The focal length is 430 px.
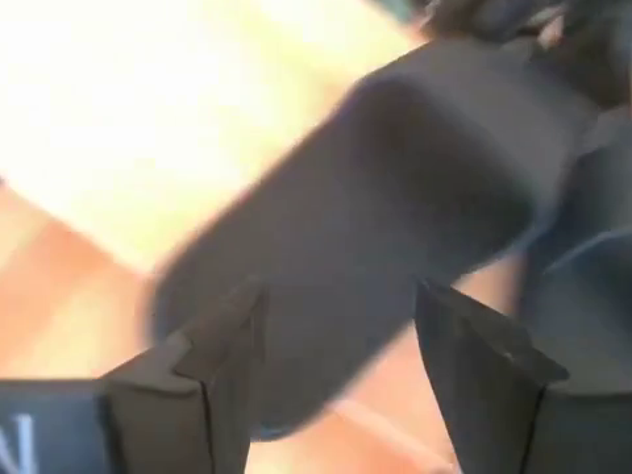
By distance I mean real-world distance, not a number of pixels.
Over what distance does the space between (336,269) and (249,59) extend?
0.400ft

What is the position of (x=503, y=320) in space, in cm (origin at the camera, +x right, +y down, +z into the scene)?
(3.6, 1.6, 8.4)

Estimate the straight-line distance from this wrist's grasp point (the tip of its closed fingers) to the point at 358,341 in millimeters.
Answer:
45

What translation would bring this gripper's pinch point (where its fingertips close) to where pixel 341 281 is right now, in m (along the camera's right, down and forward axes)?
(0.002, -0.003, 0.046)

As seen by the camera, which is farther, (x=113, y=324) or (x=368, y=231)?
(x=113, y=324)

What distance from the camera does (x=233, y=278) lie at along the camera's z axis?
0.473 feet

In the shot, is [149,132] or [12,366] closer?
[149,132]

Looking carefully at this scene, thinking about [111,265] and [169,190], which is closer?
[169,190]

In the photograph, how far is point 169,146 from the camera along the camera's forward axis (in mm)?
185

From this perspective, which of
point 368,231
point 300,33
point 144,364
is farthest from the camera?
point 300,33

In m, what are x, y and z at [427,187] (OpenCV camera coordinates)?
(0.044, -0.020, 0.173)

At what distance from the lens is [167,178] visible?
18.0 cm

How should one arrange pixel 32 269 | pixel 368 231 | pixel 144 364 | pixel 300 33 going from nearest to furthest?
pixel 144 364, pixel 368 231, pixel 300 33, pixel 32 269

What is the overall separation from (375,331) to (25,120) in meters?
0.16

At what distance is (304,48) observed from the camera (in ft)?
0.74

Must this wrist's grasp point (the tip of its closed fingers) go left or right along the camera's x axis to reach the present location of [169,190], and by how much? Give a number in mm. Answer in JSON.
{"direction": "left", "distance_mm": 69}

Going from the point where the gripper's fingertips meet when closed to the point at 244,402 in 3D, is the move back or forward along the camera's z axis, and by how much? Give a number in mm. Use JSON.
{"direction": "back", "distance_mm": 21}

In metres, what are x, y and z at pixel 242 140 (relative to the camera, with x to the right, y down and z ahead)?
(-0.034, -0.045, 0.197)

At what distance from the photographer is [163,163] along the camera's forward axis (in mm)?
182

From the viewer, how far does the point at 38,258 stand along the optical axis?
289mm

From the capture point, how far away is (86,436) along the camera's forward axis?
35 millimetres

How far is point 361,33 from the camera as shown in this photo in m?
0.24

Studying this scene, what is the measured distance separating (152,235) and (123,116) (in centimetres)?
5.6

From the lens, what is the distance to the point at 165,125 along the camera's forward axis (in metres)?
0.19

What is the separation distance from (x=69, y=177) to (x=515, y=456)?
0.575ft

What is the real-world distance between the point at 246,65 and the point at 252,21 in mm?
28

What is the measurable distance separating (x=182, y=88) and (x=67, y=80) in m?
0.05
